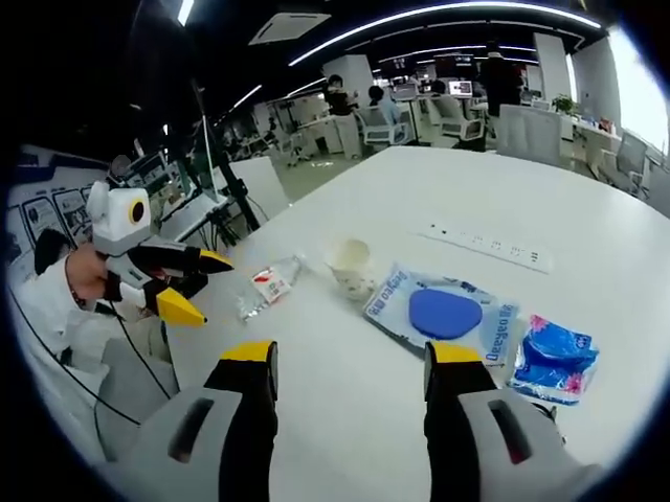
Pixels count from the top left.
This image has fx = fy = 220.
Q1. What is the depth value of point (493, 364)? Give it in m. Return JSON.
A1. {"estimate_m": 0.179}

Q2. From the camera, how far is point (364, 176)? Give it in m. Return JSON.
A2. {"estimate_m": 0.780}

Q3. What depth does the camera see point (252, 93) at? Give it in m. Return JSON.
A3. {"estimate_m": 4.169}

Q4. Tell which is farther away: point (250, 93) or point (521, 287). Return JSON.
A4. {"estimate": "point (250, 93)"}

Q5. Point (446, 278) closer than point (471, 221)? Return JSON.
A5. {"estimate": true}

